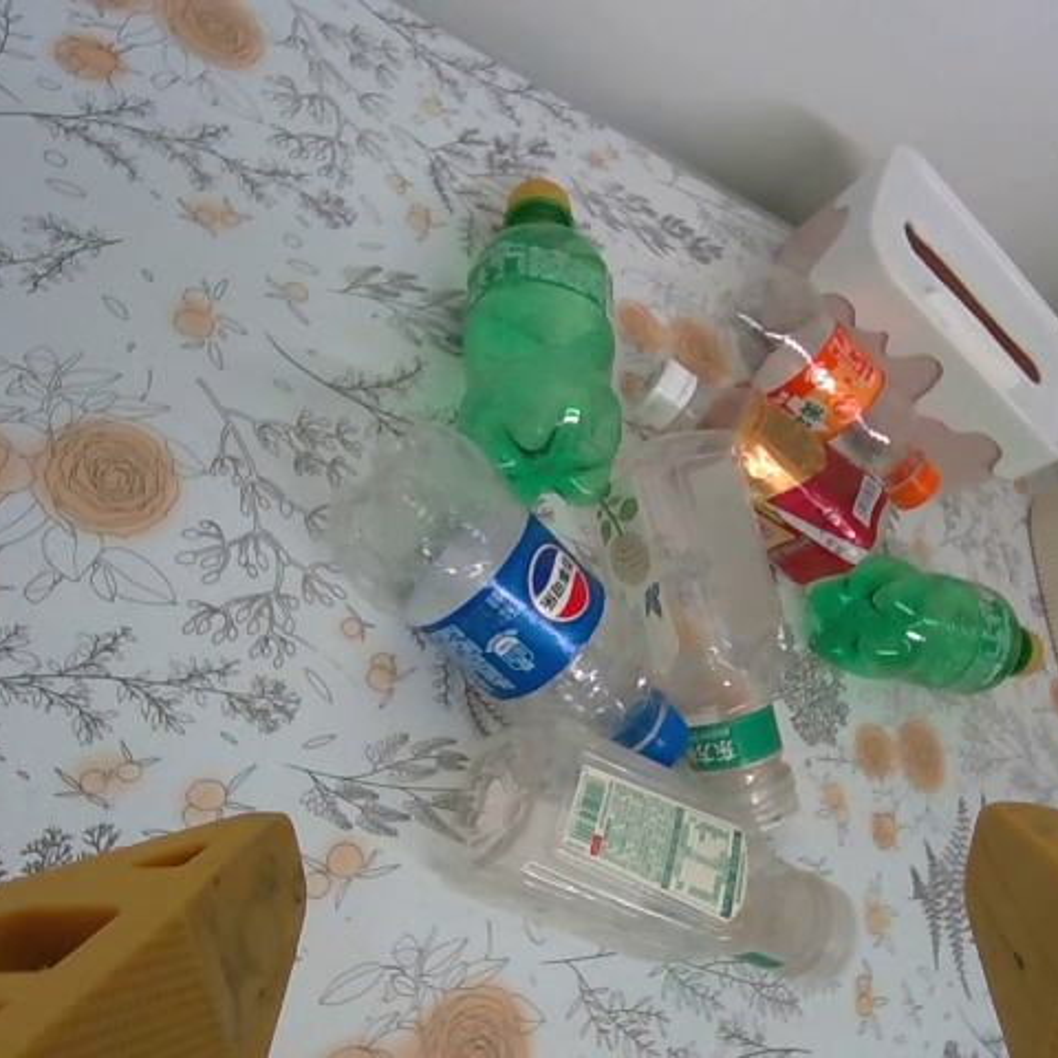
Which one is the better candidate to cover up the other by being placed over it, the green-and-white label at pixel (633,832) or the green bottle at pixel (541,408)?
the green bottle

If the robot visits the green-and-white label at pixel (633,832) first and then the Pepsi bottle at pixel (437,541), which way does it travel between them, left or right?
left

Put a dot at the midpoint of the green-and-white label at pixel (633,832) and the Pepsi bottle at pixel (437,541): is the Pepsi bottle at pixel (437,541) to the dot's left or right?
left

